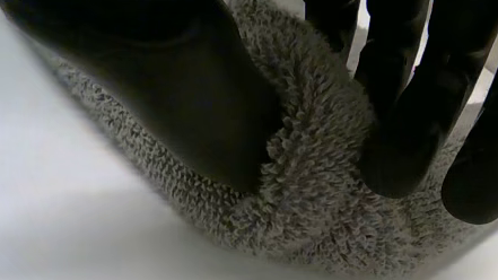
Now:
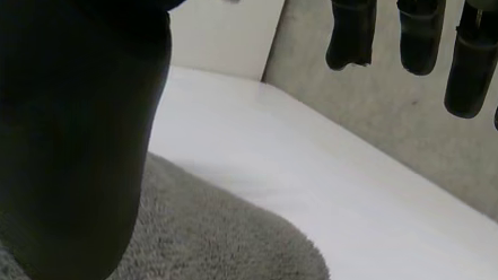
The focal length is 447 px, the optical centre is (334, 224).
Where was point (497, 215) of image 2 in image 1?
out of view
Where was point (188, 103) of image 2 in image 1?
out of view
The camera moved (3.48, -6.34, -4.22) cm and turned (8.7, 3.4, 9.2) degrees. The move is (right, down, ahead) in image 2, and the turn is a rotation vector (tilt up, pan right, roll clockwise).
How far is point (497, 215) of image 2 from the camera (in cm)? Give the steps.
In image 1: out of view, so can't triangulate
Depth by eye ≈ 65.3 cm
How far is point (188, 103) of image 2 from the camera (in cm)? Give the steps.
In image 1: out of view, so can't triangulate
Depth by eye ≈ 59.2 cm
